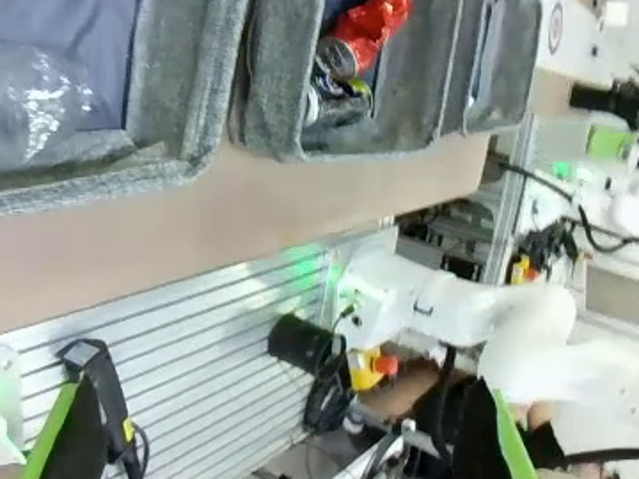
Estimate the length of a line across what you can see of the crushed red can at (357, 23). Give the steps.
Actual span: about 5.0 cm
Opposite edges: (345, 13), (382, 44)
Span in the image = sqrt((382 - 345)^2 + (44 - 13)^2) = 48 px
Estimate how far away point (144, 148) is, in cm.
48.7
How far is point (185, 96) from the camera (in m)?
0.473
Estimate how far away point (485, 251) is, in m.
2.076
